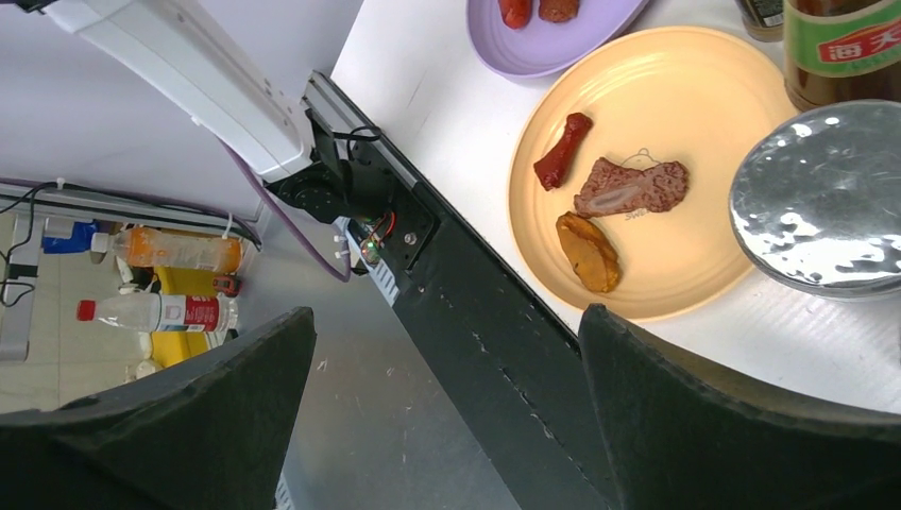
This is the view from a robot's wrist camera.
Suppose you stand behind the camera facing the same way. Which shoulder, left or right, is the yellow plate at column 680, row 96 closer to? right
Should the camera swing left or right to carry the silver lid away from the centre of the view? left
